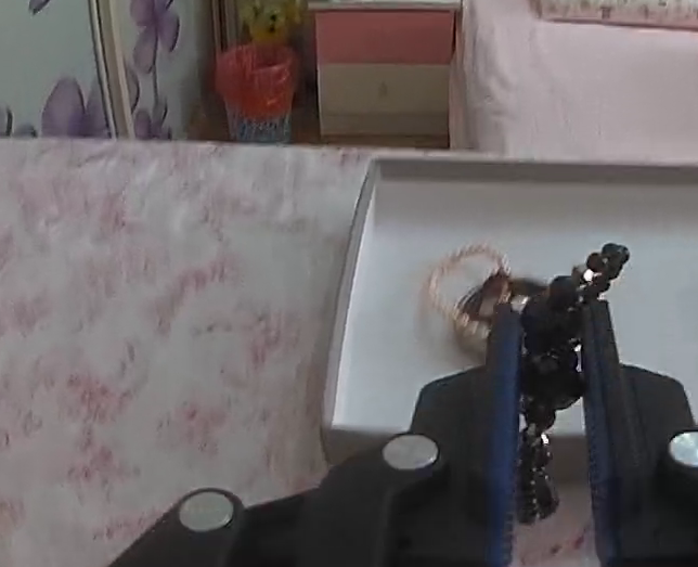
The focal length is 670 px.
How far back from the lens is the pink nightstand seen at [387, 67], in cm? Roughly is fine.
It's roughly 196 centimeters from the lens.

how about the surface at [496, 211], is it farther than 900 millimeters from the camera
no

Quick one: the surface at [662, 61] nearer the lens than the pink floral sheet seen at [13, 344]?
no

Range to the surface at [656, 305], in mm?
Roughly 316 millimeters.

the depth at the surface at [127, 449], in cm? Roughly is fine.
Close to 27 centimeters.

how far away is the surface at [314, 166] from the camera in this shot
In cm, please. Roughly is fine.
About 46 centimeters from the camera.

